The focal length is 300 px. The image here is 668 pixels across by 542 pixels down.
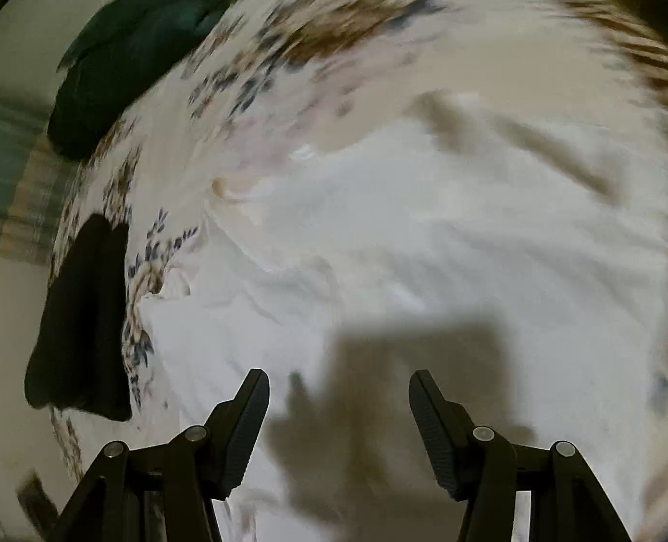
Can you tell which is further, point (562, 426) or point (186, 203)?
point (186, 203)

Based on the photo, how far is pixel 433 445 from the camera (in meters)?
0.08

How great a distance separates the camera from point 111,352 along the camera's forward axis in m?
0.25

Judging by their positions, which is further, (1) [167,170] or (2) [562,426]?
(1) [167,170]

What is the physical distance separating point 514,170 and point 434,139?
38mm

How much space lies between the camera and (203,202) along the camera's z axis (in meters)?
0.19

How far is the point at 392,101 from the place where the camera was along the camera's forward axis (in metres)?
0.13

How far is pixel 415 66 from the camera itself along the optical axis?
0.13m

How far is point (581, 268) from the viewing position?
7.8cm

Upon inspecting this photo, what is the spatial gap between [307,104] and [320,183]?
66mm

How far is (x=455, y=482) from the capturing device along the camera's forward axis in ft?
0.19

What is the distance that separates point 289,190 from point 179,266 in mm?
101

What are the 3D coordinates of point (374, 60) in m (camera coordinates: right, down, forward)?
(0.025, -0.132, 0.147)

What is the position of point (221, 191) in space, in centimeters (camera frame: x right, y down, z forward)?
(-7.5, -5.5, 18.3)

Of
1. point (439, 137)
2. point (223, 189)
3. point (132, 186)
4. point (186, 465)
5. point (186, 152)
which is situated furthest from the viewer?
point (132, 186)

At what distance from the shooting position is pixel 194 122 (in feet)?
0.81

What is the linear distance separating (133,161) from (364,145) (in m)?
0.38

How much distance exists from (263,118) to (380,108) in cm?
9.1

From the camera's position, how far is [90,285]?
281 millimetres

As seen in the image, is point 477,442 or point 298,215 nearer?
point 477,442

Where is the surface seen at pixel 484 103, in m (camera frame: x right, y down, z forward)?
(0.069, -0.080, 0.108)

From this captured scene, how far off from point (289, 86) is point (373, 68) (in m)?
0.07

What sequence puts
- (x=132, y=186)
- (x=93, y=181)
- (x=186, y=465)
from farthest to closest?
(x=93, y=181) → (x=132, y=186) → (x=186, y=465)
